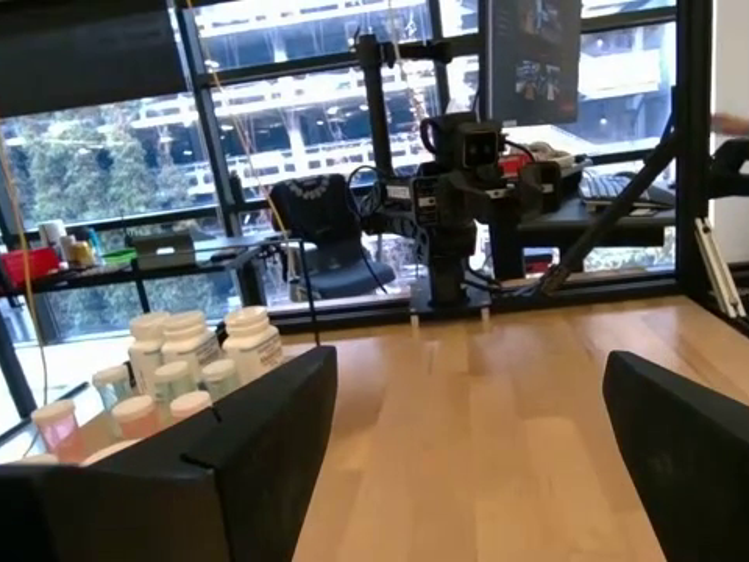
Is the white bottle @ (x=255, y=350) positioned to the left or right of the gripper in this frame?
left

Is the smooth white cap @ (x=50, y=414) rightward of where the gripper currently is? (yes/no)
no

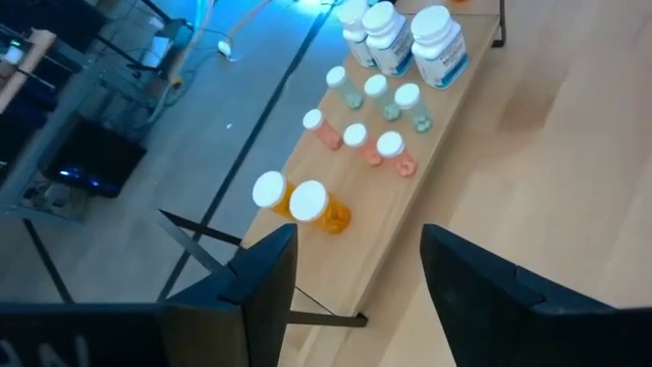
Is the small medicine bottle @ (x=316, y=207) positioned to the left or right of the gripper in this frame?
left

Is the white bottle @ (x=440, y=52) rightward of where the gripper currently is? (yes/no)
yes

